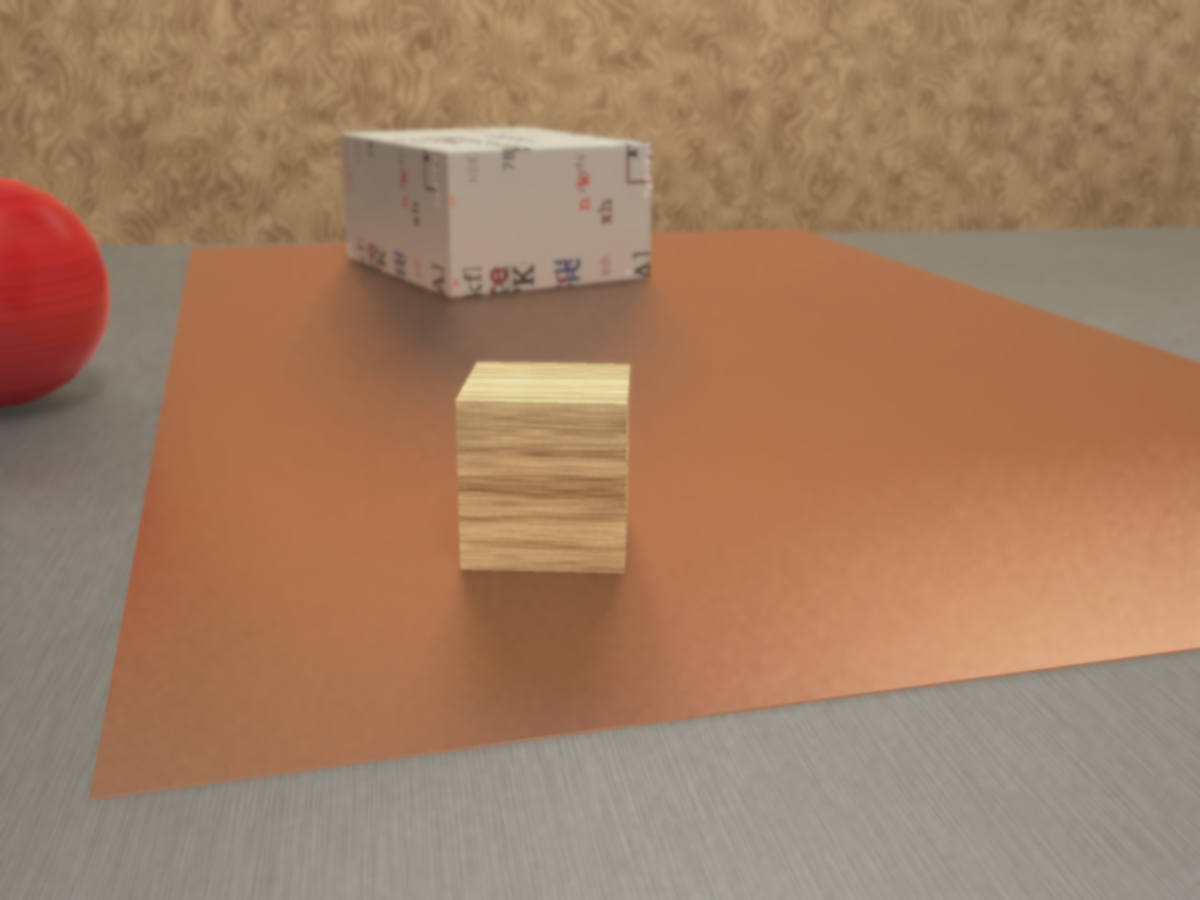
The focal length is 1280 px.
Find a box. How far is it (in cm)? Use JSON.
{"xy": [497, 208], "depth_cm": 49.0}
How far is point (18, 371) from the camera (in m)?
0.323
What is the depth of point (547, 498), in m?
0.235
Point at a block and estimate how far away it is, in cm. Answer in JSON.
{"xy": [543, 467], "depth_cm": 23.3}
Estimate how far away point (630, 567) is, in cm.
24.1
